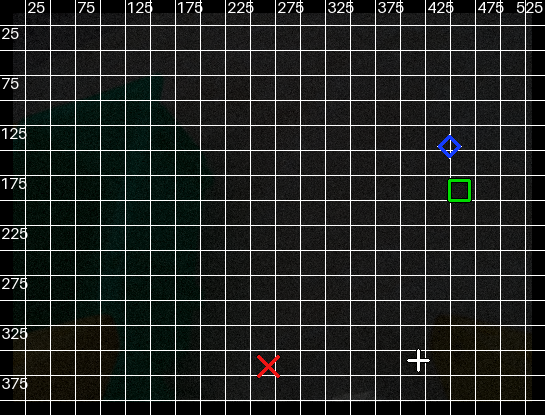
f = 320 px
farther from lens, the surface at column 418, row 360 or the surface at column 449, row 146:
the surface at column 449, row 146
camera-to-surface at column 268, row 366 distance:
17.3 cm
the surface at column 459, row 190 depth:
18.1 cm
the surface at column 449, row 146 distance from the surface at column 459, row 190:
3.1 cm
